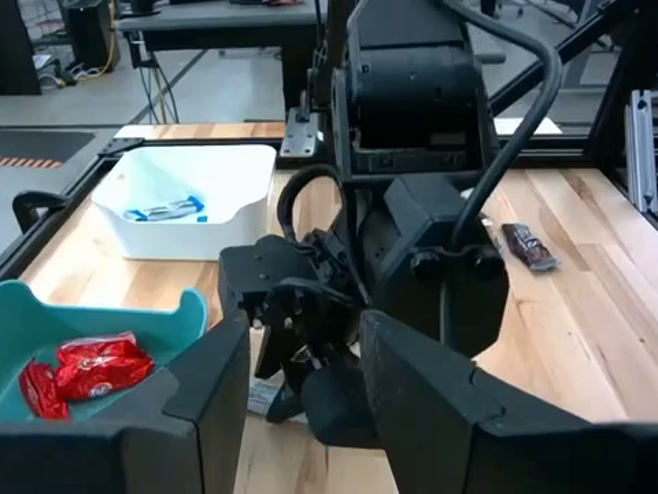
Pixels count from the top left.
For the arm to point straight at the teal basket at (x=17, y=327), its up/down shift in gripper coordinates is 14 cm down.
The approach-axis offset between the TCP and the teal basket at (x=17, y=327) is 25 cm.
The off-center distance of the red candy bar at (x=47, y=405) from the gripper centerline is 18 cm to the left.
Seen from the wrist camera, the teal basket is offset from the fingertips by 23 cm to the left.
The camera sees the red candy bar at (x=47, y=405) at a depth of 35 cm.
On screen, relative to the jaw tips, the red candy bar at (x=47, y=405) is lower.
